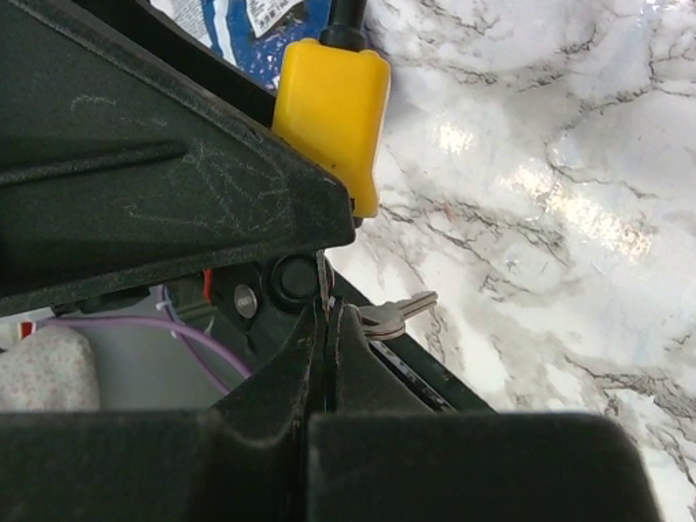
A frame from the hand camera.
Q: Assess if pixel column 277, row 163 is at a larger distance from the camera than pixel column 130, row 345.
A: No.
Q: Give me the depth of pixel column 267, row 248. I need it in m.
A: 0.11 meters.
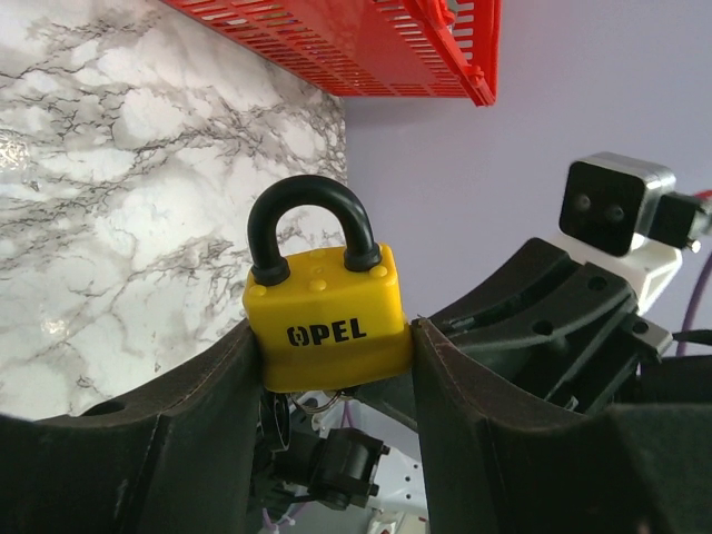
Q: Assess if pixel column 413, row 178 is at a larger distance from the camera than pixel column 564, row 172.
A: Yes.
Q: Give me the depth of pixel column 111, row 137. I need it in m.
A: 0.35 meters.
